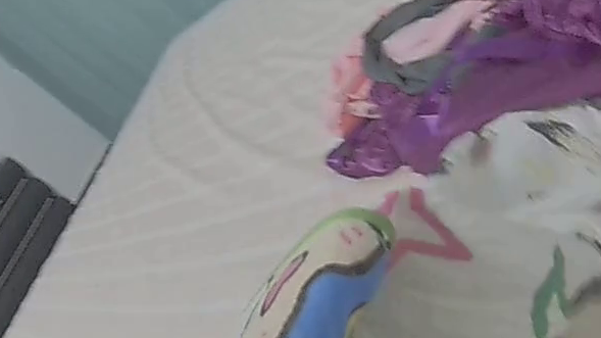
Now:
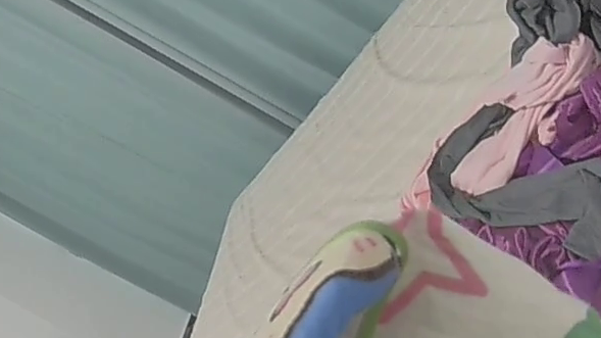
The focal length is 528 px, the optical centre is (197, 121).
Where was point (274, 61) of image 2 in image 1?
out of view
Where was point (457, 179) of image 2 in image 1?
[388, 47]
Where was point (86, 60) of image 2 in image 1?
out of view
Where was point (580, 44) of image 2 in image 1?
out of view
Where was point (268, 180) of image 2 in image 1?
[212, 23]
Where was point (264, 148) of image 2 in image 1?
out of view
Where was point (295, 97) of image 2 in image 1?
out of view
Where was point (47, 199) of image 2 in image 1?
out of view
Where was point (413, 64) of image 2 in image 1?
out of view
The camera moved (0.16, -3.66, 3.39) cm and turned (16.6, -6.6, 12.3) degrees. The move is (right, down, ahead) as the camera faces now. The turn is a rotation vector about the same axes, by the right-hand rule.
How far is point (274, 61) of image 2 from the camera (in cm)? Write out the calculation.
Same point in image 1: out of view, so can't triangulate
Depth ≈ 189.0 cm
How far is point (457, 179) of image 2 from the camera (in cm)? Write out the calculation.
Same point in image 1: (388, 47)
Lens distortion: too large to triangulate
Depth ≈ 55.6 cm
